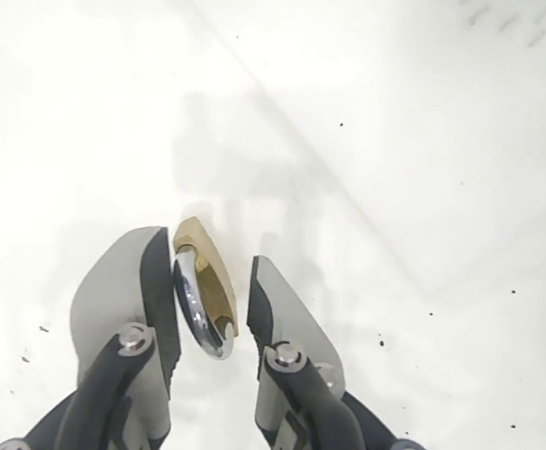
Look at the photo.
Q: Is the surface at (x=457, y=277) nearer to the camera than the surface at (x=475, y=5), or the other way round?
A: the surface at (x=475, y=5)
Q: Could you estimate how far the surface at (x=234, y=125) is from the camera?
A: 150mm
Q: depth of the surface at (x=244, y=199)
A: 158mm
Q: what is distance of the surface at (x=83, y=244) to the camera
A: 157mm
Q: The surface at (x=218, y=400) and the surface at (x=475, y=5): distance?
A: 198mm
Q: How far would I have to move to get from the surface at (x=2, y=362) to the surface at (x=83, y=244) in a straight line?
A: 87mm
